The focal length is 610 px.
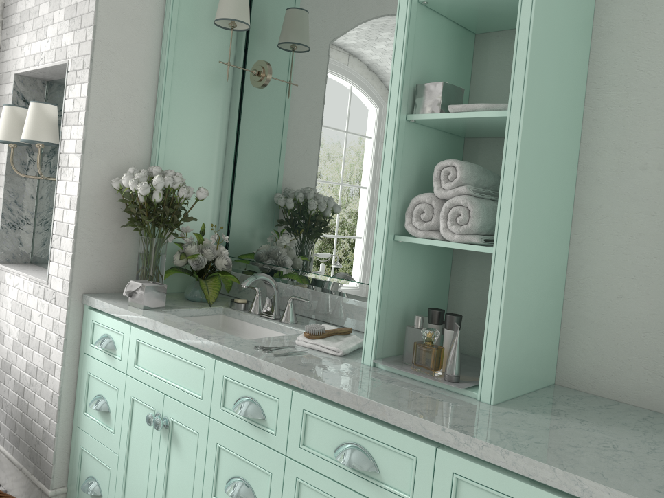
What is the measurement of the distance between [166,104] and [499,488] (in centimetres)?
239

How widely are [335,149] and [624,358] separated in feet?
4.90

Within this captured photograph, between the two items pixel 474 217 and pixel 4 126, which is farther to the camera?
pixel 4 126

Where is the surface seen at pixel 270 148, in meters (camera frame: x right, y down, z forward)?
(-0.32, -0.52, 3.12)

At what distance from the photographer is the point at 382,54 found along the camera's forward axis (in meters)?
2.64

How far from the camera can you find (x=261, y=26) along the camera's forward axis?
3.19 meters

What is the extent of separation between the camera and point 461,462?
1535 mm

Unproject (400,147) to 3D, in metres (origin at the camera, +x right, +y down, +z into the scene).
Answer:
(0.23, -0.35, 2.06)

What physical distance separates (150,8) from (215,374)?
1.88 m

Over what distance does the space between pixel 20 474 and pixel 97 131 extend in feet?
5.94

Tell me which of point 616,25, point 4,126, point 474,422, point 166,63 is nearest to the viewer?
point 474,422

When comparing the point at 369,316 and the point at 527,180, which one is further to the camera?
the point at 369,316

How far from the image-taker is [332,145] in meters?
2.83

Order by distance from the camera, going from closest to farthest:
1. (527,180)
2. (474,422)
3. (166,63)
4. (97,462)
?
(474,422) < (527,180) < (97,462) < (166,63)

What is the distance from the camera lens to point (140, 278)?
9.38 ft

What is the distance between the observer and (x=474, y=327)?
2.32 m

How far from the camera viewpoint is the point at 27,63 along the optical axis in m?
3.30

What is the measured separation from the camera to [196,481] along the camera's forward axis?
2270 mm

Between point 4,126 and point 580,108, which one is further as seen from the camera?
point 4,126

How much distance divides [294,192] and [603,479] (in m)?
1.98

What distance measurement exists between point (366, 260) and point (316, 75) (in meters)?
0.95

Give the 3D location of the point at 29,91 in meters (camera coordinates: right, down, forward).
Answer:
(-1.76, -0.91, 3.49)

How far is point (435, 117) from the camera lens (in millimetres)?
1986
